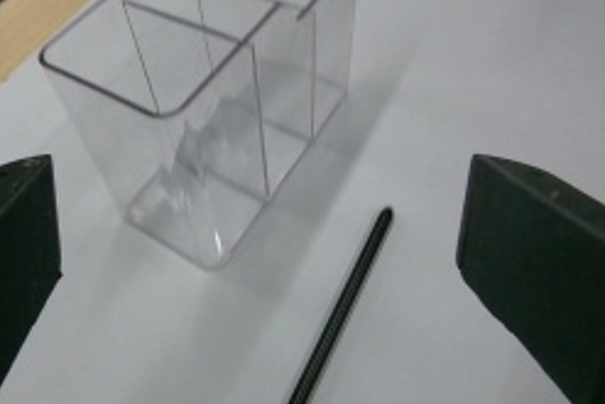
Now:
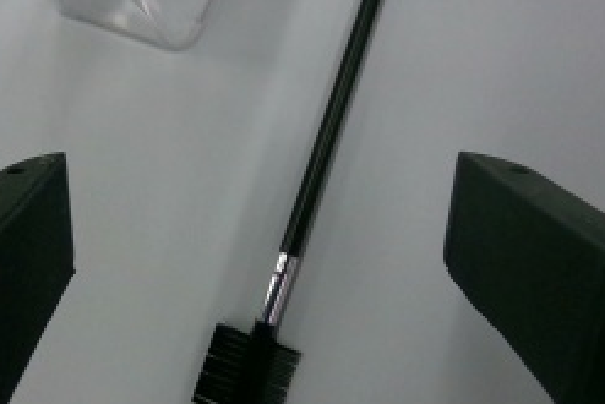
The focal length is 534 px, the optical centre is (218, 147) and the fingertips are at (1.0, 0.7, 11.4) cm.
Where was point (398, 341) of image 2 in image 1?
out of view
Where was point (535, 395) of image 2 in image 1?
out of view
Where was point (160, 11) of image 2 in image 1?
[202, 235]
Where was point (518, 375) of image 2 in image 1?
out of view
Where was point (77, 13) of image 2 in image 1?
[136, 222]
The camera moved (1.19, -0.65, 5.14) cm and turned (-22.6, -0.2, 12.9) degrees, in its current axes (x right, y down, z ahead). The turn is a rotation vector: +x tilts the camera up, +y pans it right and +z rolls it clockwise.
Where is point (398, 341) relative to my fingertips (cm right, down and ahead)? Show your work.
Match in image 1: out of view, so can't triangulate
Depth ≈ 14.5 cm
Right of the camera = (x − centre x) × depth ÷ focal length = (398 − 218) × 14.5 ÷ 534 = 4.9 cm
Down from the camera = (y − centre y) × depth ÷ focal length = (341 − 147) × 14.5 ÷ 534 = 5.3 cm
Offset = (right, down, depth) − fingertips = (4.9, 5.3, 14.5) − (1.0, 0.7, 11.4) = (3.9, 4.6, 3.1) cm
Is that point where the fingertips would close? no
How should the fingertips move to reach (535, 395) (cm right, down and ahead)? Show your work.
Match in image 1: out of view, so can't triangulate
Depth ≈ 13.5 cm
Right of the camera ≈ 8.1 cm
Down from the camera ≈ 6.4 cm
Offset = (right, down, depth) − fingertips = (8.1, 6.4, 13.5) − (1.0, 0.7, 11.4) = (7.1, 5.7, 2.1) cm
Is that point where the fingertips would close? no
